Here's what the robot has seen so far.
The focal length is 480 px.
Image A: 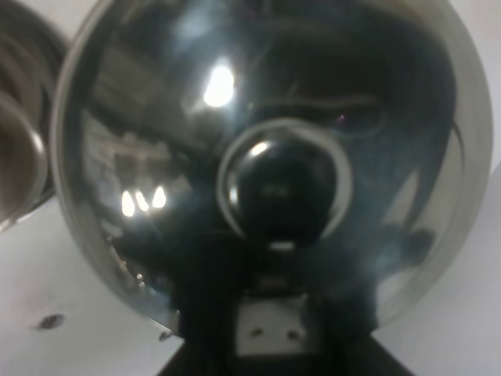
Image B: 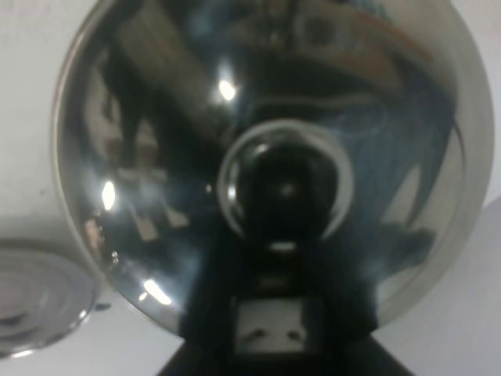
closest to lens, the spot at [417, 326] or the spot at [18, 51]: the spot at [18, 51]
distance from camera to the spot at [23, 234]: 23.1 cm
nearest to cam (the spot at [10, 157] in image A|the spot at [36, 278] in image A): the spot at [10, 157] in image A
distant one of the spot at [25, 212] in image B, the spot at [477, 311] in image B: the spot at [477, 311] in image B
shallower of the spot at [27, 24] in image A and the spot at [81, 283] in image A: the spot at [27, 24] in image A
